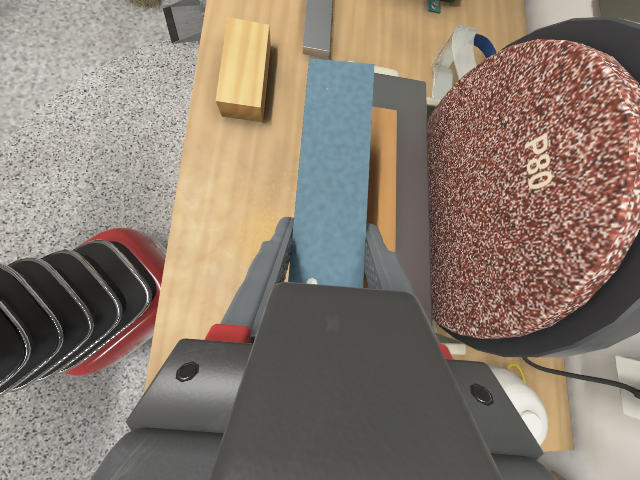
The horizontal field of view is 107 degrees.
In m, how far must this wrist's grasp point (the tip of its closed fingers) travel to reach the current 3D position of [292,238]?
0.033

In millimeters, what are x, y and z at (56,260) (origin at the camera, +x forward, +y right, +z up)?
(803, -895, -70)

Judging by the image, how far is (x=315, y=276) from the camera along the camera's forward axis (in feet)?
0.467

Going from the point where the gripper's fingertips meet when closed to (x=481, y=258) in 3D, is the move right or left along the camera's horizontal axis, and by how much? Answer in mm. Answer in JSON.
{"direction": "right", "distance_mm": 123}

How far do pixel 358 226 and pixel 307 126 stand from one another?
0.074m

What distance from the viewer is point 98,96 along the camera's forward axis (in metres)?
1.268

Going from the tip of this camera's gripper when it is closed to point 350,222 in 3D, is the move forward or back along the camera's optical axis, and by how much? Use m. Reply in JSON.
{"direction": "back", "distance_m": 0.021}

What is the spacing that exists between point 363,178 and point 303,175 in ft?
0.126

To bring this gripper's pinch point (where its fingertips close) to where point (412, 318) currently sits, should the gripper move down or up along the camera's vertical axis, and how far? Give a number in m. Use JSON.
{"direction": "down", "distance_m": 0.021}

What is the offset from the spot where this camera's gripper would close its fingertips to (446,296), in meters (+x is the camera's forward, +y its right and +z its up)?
(0.058, 0.115, -0.061)

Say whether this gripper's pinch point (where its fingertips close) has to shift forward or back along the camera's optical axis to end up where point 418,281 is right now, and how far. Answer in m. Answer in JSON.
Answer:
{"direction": "forward", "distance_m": 0.072}

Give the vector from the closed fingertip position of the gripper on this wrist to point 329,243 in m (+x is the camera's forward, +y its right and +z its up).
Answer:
(-0.023, 0.000, -0.009)

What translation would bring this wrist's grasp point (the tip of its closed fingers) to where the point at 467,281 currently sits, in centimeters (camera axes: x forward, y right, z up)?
(3.3, 12.0, -4.2)

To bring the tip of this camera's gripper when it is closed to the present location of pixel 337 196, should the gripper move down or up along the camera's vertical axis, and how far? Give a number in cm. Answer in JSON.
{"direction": "up", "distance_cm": 2.1}

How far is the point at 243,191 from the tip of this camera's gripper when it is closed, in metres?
0.271

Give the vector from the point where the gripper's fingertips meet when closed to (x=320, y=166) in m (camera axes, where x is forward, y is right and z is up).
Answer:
(-0.017, -0.005, 0.041)

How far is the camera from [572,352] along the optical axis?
150 mm

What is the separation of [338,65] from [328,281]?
0.146 meters

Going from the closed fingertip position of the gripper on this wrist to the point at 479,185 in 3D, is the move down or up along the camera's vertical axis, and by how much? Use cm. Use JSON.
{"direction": "up", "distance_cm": 3.9}

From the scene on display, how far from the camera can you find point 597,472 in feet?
1.239
